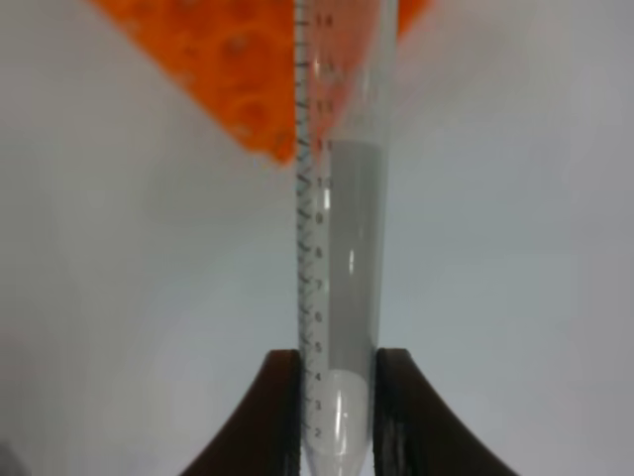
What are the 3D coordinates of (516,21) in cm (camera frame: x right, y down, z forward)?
(9.2, -10.1, 28.4)

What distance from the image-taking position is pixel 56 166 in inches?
13.27

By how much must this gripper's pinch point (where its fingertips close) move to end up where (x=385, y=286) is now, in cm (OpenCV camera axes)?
(3.0, -0.7, 17.6)

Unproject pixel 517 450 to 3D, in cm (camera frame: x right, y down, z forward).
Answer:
(9.3, 9.9, 28.5)

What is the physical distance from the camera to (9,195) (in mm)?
340

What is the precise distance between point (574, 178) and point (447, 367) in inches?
4.18

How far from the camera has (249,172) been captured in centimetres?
30.8

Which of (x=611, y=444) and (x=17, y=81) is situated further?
(x=17, y=81)

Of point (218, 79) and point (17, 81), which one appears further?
point (17, 81)

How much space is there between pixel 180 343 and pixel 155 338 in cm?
1.5

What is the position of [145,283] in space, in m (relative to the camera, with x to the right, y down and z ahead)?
(-0.092, 0.023, 0.319)

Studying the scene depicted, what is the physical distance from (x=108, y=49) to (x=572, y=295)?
270 mm

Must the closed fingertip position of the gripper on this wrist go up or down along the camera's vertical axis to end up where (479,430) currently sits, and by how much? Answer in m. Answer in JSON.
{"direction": "down", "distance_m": 0.061}

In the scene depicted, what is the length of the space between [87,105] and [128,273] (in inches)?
3.77

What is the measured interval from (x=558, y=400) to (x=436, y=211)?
0.10 m

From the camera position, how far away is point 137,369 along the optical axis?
0.33 m

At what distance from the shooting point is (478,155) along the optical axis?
28.8 centimetres

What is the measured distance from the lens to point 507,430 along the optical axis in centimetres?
28.6

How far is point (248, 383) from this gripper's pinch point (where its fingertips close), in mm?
199

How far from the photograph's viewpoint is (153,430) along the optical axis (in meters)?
0.32

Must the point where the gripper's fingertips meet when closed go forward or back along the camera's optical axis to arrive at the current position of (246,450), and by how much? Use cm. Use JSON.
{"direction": "back", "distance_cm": 4.2}

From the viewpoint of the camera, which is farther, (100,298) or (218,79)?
(100,298)

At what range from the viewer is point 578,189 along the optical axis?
28.0 cm

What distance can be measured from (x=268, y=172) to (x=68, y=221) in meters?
0.12

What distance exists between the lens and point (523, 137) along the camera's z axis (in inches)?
11.17
